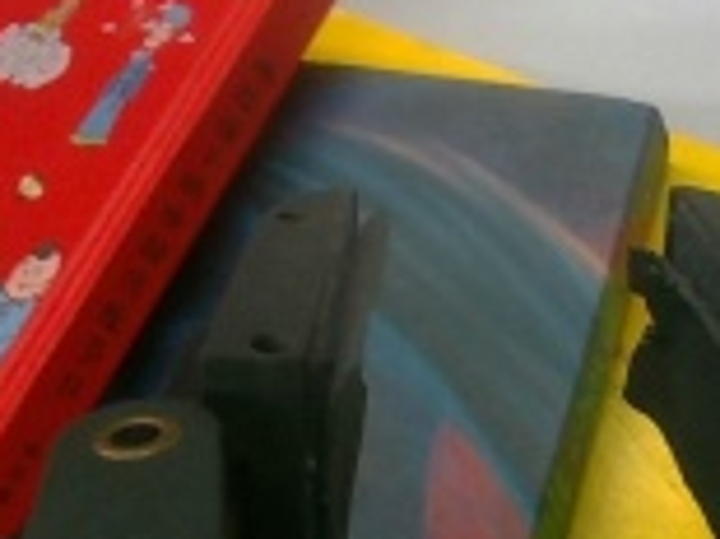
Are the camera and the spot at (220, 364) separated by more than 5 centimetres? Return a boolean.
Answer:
True
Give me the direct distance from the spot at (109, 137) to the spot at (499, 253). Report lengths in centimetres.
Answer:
7.0 centimetres
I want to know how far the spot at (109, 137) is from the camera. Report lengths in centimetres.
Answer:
17.4 centimetres
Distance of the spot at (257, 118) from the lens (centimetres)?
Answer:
16.8 centimetres
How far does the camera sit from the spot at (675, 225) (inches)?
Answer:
3.7 inches
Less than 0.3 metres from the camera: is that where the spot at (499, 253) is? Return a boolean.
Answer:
True
